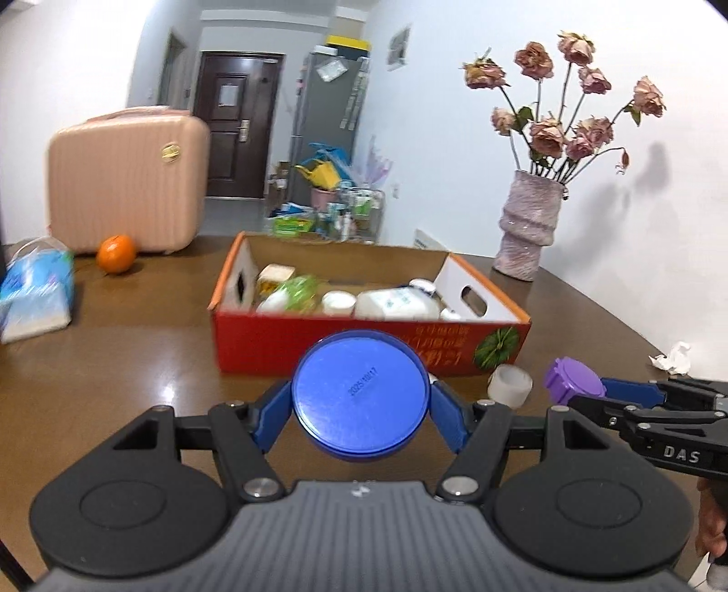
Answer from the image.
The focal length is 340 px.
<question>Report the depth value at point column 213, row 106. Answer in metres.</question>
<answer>I'd estimate 3.743 metres.</answer>
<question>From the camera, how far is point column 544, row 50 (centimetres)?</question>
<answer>Around 40.3 centimetres.</answer>
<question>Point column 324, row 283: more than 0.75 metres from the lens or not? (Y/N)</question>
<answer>N</answer>
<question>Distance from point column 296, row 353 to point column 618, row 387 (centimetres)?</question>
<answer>My estimate is 27.0 centimetres.</answer>
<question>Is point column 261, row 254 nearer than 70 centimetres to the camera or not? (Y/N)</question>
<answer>Y</answer>
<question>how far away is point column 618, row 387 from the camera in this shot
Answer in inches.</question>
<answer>Around 7.8 inches.</answer>
